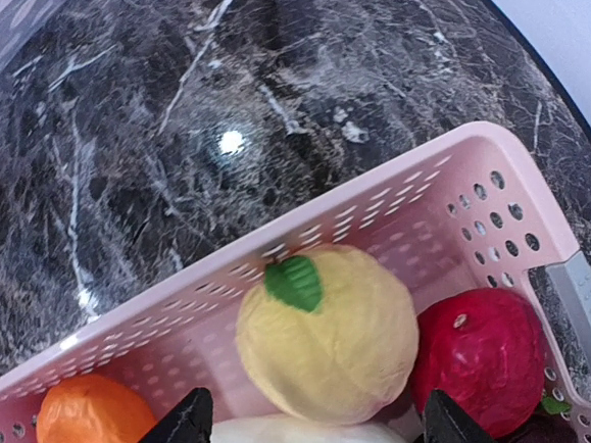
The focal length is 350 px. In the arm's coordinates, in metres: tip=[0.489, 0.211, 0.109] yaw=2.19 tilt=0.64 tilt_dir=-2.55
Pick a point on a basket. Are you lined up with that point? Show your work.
Basket: pixel (449, 200)
Spot straight below the gripper: (317, 392)
Error right in the picture ≈ 0.069 m
Error up in the picture ≈ 0.081 m
Picture right, in the arm's axes = (cos(yaw), sin(yaw)) = (cos(2.19), sin(2.19)) = (-0.580, 0.814)
Picture up, in the arm's axes = (-sin(yaw), cos(yaw)) = (-0.814, -0.580)
Move = error right × picture right + error up × picture up = 0.069 × (-0.580, 0.814) + 0.081 × (-0.814, -0.580) = (-0.106, 0.009) m
Target = tip + move = (0.489, 0.211) + (-0.106, 0.009) = (0.383, 0.220) m
Distance to move = √((-0.106)² + 0.009²) = 0.106 m
Lined up (within 0.02 m)? 0.106 ≥ 0.02, so no
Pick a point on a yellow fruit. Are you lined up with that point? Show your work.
Yellow fruit: pixel (327, 333)
Spot straight below the gripper: (317, 392)
Error right in the picture ≈ 0.003 m
Error up in the picture ≈ 0.021 m
Picture right, in the arm's axes = (cos(yaw), sin(yaw)) = (cos(2.19), sin(2.19)) = (-0.580, 0.814)
Picture up, in the arm's axes = (-sin(yaw), cos(yaw)) = (-0.814, -0.580)
Move = error right × picture right + error up × picture up = 0.003 × (-0.580, 0.814) + 0.021 × (-0.814, -0.580) = (-0.019, -0.010) m
Target = tip + move = (0.489, 0.211) + (-0.019, -0.010) = (0.470, 0.201) m
Distance to move = √((-0.019)² + (-0.010)²) = 0.021 m
Lined up (within 0.02 m)? 0.021 ≥ 0.02, so no
